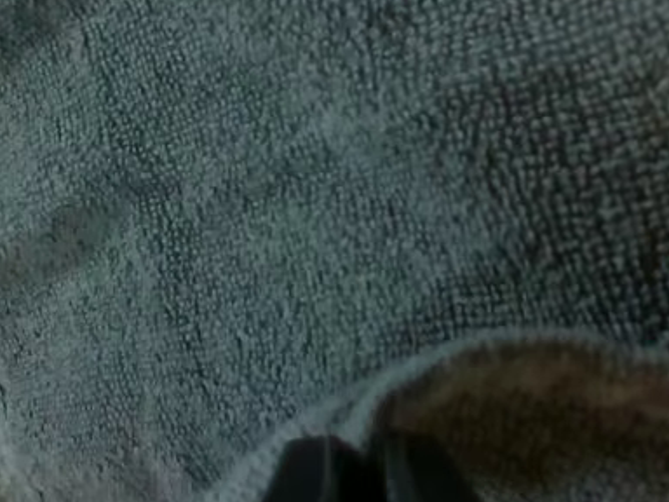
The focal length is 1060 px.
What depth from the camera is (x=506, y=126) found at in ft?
0.389

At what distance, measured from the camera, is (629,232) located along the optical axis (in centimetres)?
11.5

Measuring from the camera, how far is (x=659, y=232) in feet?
0.373

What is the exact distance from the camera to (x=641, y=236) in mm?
115

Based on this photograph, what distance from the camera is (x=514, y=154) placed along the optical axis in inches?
4.68

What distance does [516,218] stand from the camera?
121 mm

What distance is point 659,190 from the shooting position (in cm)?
11.3

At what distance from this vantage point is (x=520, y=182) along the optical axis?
0.119m

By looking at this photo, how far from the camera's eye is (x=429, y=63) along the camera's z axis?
0.402ft

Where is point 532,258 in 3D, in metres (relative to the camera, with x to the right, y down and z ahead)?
(0.022, 0.001, 0.121)

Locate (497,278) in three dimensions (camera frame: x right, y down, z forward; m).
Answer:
(0.019, 0.003, 0.124)

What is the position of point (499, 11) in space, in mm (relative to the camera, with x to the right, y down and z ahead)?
(18, -26, 117)
